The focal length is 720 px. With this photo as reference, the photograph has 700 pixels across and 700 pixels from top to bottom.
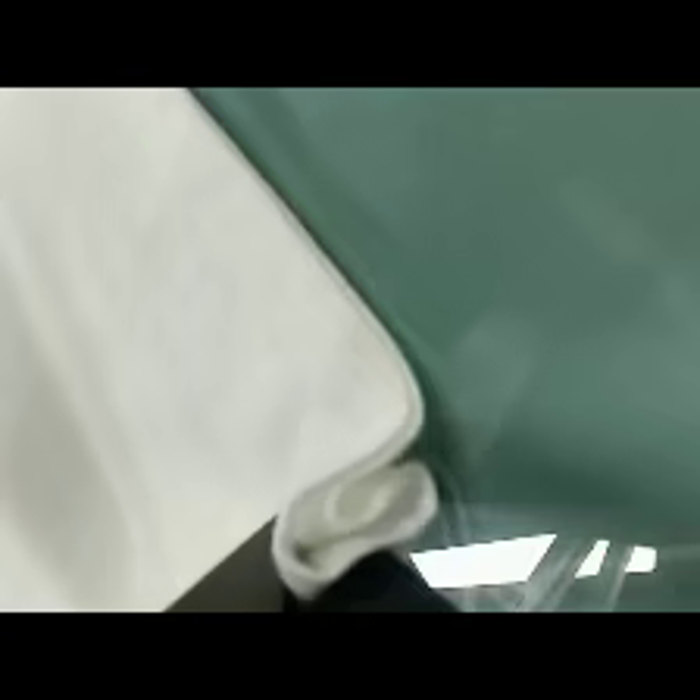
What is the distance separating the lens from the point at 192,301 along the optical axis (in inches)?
6.93

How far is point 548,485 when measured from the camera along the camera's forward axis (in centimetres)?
14.0

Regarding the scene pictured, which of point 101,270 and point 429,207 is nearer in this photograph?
point 429,207

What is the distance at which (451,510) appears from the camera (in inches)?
6.24

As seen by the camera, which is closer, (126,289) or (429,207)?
(429,207)

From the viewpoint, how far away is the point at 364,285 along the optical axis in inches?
5.60

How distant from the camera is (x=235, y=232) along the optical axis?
155mm

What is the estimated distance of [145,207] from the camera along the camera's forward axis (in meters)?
0.170

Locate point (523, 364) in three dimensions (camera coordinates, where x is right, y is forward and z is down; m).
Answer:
(0.039, 0.127, -0.004)

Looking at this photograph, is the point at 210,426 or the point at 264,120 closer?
the point at 264,120

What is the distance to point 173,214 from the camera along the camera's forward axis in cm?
16.5

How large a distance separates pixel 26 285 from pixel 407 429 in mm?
135

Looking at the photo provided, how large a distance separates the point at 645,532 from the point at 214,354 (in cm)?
10.5

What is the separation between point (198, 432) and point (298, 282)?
0.069 metres

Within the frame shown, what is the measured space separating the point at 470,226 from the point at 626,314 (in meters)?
0.028

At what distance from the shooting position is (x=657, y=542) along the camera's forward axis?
13.2 cm

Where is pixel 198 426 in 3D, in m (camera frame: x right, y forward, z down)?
(-0.030, 0.201, 0.011)

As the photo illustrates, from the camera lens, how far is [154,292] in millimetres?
184

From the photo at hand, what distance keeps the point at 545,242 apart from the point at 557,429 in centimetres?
3.7

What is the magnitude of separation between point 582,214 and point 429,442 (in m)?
0.061

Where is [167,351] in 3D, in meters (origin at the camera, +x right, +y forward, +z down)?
(-0.037, 0.194, -0.010)
